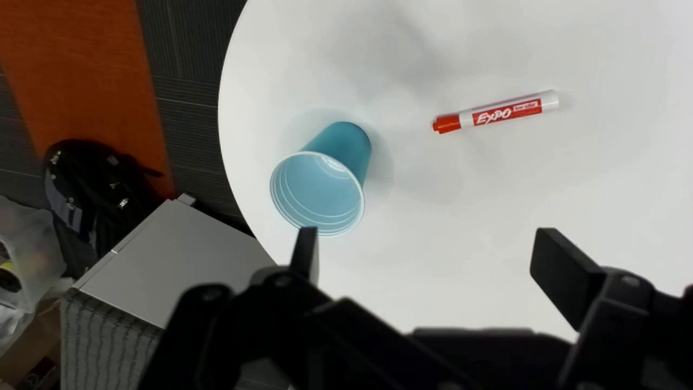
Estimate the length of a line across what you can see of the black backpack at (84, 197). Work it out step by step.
True size ≈ 33.7 cm
Endpoints: (62, 224), (123, 154)
Size in pixels = √((123 − 62)² + (224 − 154)²) = 93 px
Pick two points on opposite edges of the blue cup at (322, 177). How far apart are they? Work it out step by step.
True size ≈ 8.4 cm
Endpoints: (273, 171), (363, 182)
Size in pixels = √((363 − 273)² + (182 − 171)²) = 91 px
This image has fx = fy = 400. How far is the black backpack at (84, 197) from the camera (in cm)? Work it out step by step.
Depth = focal length × true size / size in pixels = 400 × 33.7 / 93 = 144.9 cm
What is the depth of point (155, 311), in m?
1.064
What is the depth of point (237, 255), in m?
1.325
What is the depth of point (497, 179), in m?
0.448
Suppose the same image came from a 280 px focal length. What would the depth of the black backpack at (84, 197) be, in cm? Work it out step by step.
Depth = focal length × true size / size in pixels = 280 × 33.7 / 93 = 101.5 cm
